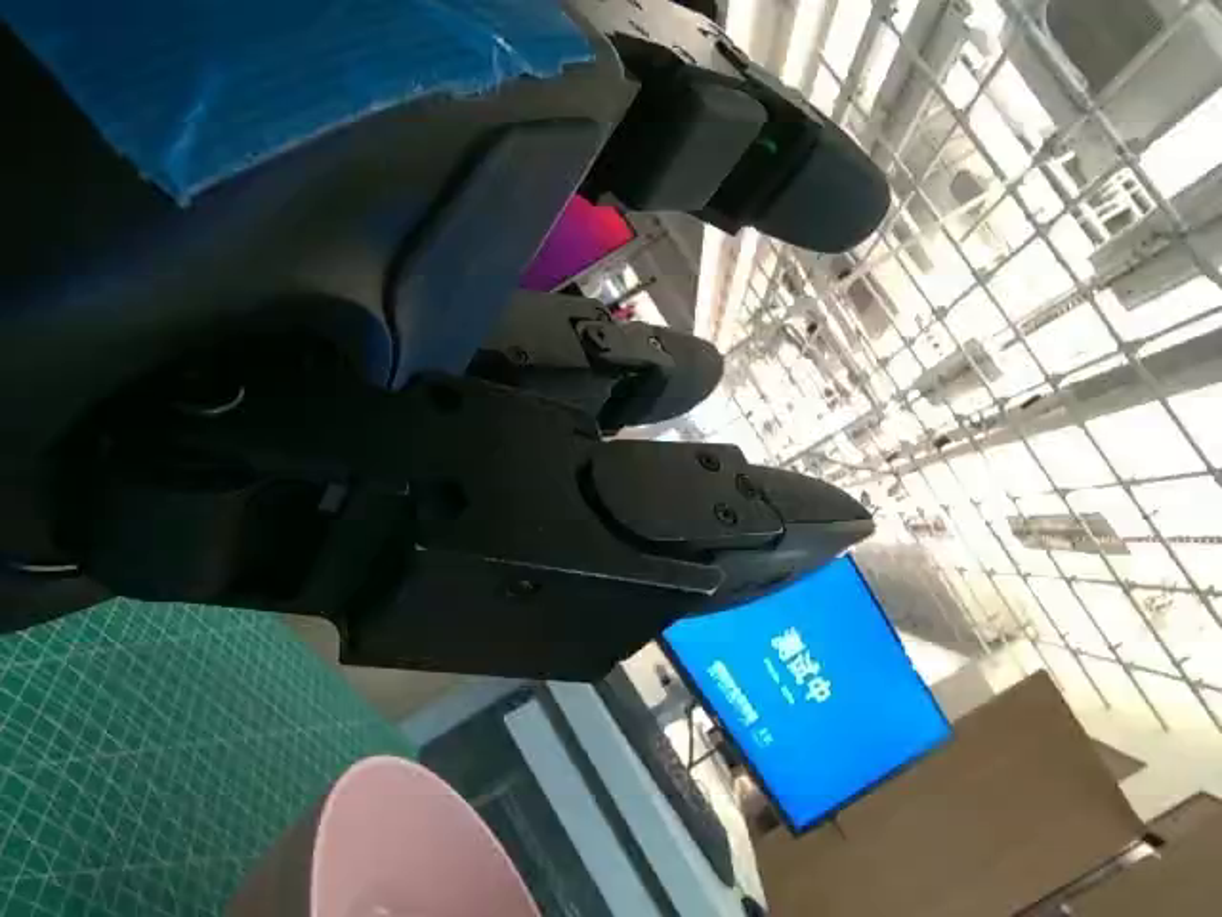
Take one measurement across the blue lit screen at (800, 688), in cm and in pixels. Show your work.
Real size ≈ 33.2 cm
Endpoints: (728, 735), (892, 630)
Size in the image = √((892 - 728)² + (735 - 630)²) = 195 px
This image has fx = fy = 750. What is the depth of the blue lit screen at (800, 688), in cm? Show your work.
Distance from the camera = focal length × real size / size in the image = 750 × 33.2 / 195 = 127.7 cm
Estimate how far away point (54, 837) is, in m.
0.269
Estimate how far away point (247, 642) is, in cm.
44.5
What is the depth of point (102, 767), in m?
0.303
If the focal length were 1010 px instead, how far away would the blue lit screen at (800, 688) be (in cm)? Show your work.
Distance from the camera = focal length × real size / size in the image = 1010 × 33.2 / 195 = 172.0 cm
